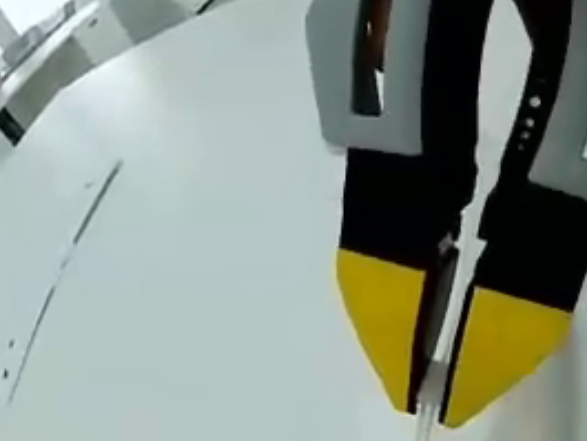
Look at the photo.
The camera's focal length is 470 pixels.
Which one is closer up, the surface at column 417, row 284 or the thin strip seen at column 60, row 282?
the surface at column 417, row 284

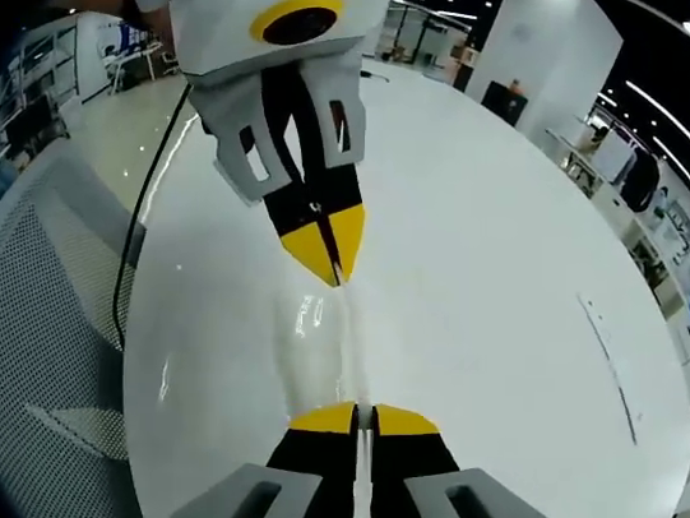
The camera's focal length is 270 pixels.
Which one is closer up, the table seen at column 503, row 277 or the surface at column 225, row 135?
the surface at column 225, row 135

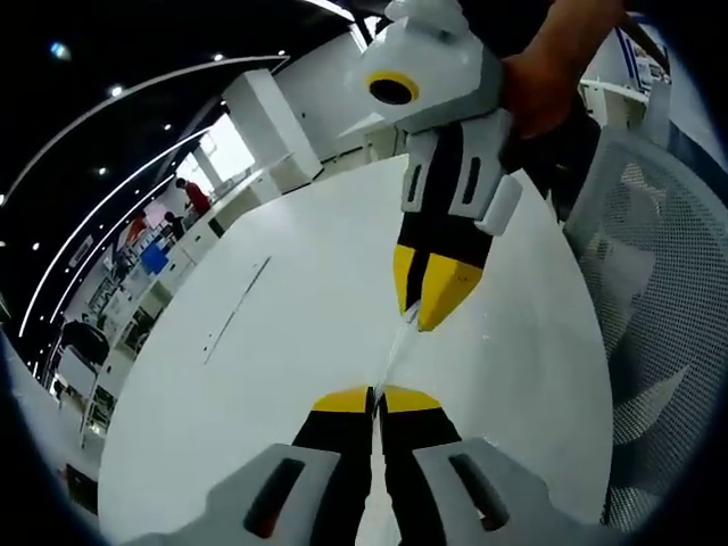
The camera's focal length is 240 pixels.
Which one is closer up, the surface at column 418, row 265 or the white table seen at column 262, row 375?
the surface at column 418, row 265

